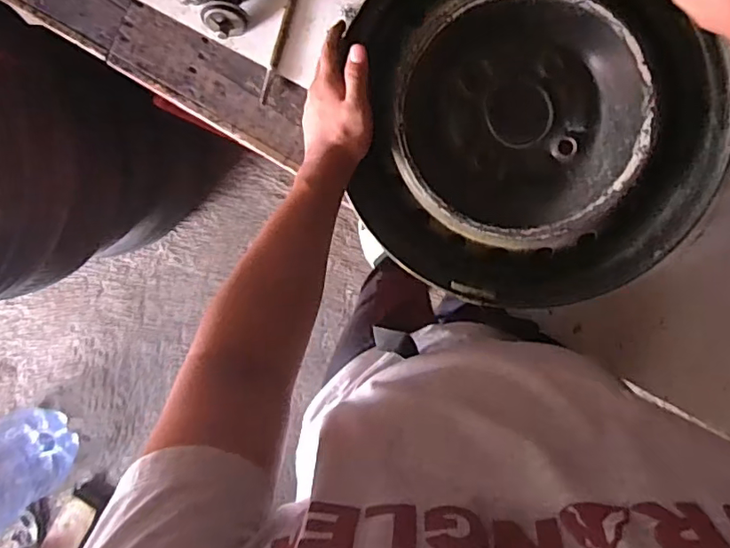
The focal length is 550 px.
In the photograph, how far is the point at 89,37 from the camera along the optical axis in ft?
2.443

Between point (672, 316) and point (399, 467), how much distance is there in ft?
1.676

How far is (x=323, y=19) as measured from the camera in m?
0.691

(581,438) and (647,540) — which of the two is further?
(581,438)

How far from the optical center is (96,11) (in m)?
0.732

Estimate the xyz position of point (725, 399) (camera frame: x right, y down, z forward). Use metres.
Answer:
(0.442, 0.150, 0.695)

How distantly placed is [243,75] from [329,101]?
26.6 centimetres

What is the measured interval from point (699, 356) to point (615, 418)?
0.438 m

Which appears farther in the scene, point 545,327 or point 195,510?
point 545,327

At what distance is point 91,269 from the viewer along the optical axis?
152.1cm

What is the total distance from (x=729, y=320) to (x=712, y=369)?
0.214 ft

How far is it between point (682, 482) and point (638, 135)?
0.352m

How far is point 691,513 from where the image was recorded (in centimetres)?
24.8

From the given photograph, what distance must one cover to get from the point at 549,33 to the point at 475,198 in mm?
177

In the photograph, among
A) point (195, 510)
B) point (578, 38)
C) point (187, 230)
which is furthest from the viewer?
point (187, 230)

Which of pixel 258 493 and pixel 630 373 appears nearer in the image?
pixel 258 493

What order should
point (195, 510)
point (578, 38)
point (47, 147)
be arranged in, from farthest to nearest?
point (47, 147)
point (578, 38)
point (195, 510)

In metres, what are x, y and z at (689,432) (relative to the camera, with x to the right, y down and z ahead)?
(0.192, 0.092, 0.337)

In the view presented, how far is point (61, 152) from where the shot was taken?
0.907m

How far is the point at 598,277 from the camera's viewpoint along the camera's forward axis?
559 millimetres

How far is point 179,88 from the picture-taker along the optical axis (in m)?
0.736

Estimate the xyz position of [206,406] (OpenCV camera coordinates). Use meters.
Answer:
(-0.107, 0.088, 0.385)

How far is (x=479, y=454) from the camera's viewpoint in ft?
1.062
